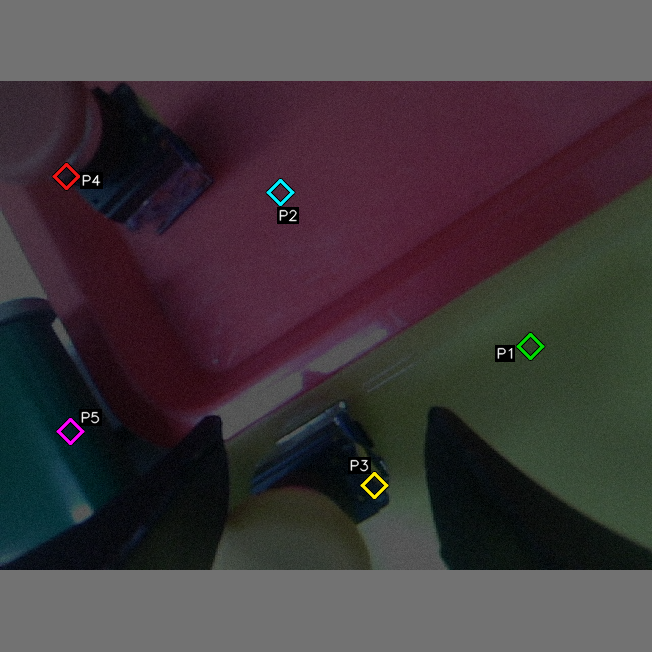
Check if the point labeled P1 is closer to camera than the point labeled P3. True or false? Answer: false
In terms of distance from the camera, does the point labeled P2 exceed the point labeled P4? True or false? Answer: true
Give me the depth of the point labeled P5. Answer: approx. 14.5 cm
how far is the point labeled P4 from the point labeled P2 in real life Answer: approx. 7.8 cm
